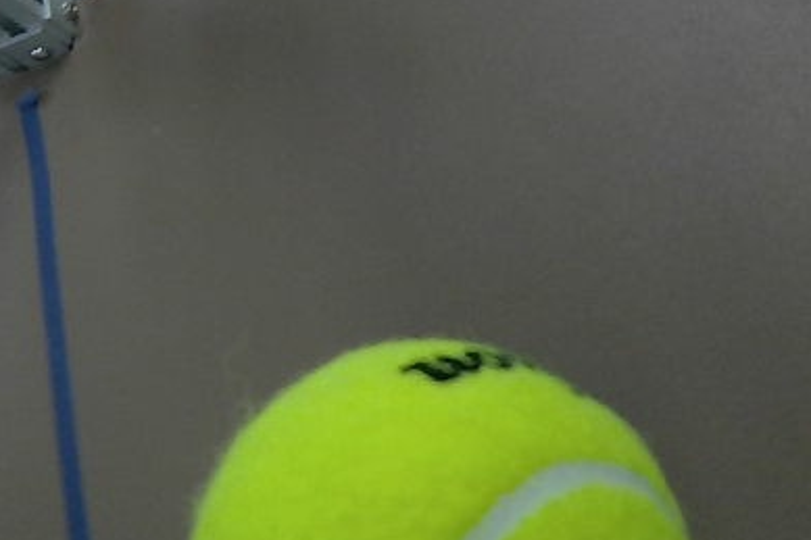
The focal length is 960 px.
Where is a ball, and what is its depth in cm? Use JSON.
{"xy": [428, 499], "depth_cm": 11.1}
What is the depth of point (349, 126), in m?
0.412
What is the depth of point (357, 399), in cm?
12.2
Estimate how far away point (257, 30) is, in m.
0.444
